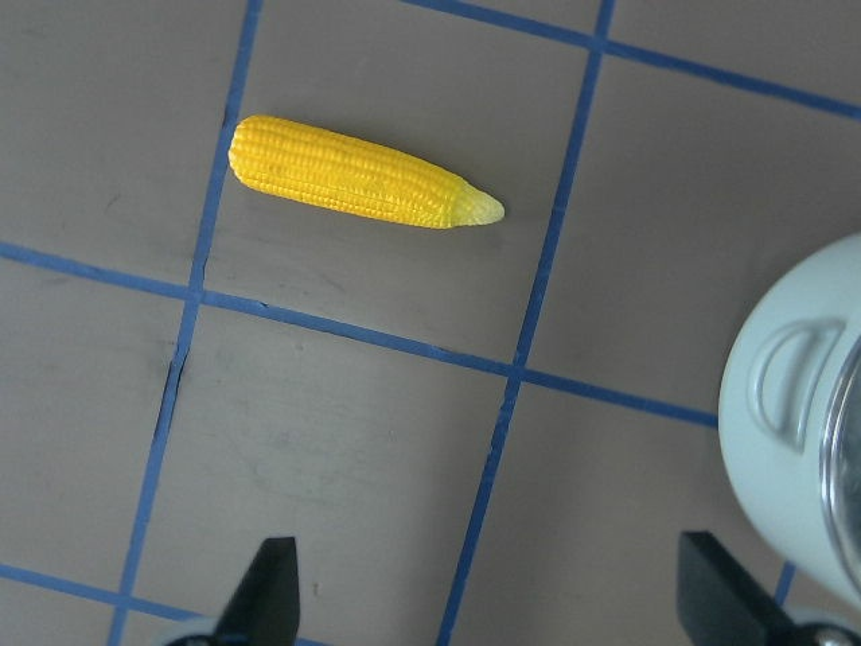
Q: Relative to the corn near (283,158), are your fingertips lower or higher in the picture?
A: Lower
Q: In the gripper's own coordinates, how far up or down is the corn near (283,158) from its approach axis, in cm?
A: 13.9 centimetres up
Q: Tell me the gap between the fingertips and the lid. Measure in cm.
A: 26.3 centimetres
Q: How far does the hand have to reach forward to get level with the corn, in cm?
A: 25.4 centimetres
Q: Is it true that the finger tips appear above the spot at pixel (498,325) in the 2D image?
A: No
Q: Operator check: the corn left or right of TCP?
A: Left
